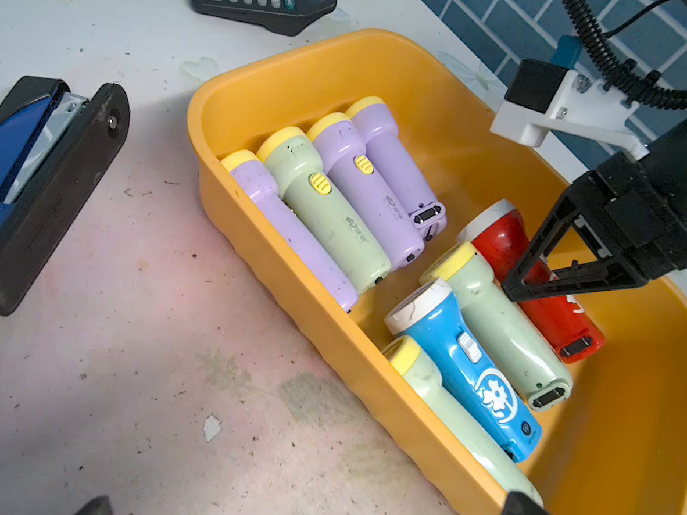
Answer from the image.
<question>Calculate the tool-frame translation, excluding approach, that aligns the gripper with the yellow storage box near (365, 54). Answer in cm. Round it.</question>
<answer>To line the gripper up with the yellow storage box near (365, 54) in its own frame, it should move 5 cm right and 10 cm up.</answer>
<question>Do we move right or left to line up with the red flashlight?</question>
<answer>The lateral correction needed for the red flashlight is to the right.</answer>
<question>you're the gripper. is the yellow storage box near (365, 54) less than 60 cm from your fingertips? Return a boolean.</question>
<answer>True</answer>
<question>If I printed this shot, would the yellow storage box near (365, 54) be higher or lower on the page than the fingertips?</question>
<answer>The yellow storage box near (365, 54) is higher in the shot.</answer>
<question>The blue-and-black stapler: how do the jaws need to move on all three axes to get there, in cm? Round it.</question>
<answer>Reaching the blue-and-black stapler means the fingers travel 15 cm left, 3 cm up and 15 cm forward.</answer>
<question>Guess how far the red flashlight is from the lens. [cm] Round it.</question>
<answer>The depth of the red flashlight is 29 cm.</answer>
